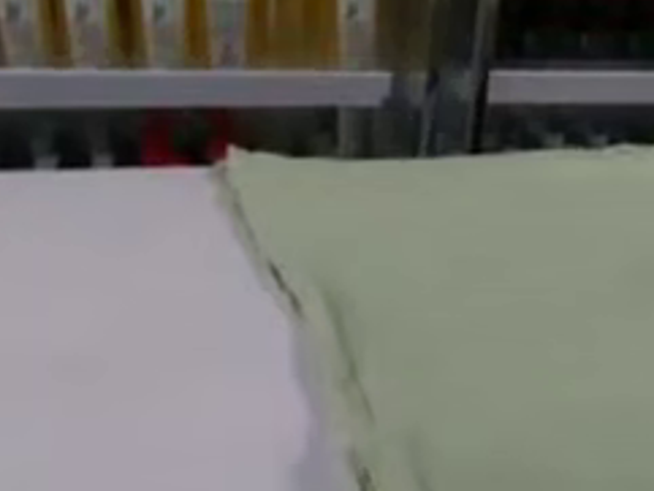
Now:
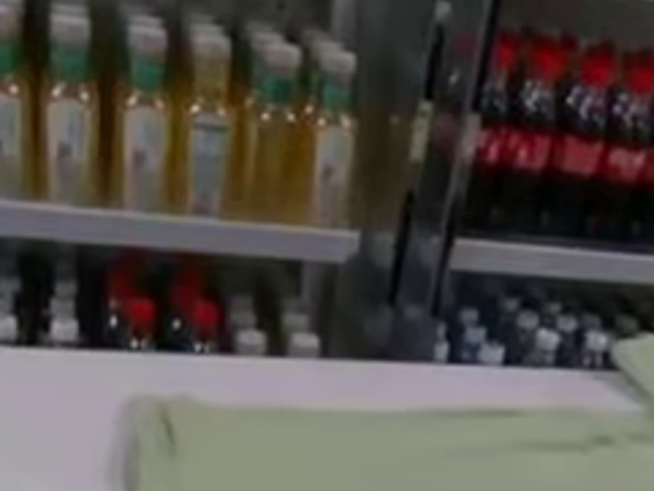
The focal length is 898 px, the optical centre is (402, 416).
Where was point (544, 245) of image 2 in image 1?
[584, 69]
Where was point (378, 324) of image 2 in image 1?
hidden
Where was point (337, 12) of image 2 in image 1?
out of view
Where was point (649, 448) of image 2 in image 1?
out of view
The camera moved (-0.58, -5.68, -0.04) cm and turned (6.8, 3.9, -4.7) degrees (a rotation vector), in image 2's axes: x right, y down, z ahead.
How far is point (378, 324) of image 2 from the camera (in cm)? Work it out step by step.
In image 1: hidden, so can't triangulate
Depth ≈ 108.5 cm
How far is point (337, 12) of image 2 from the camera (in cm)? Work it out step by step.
In image 1: out of view, so can't triangulate
Depth ≈ 125.6 cm
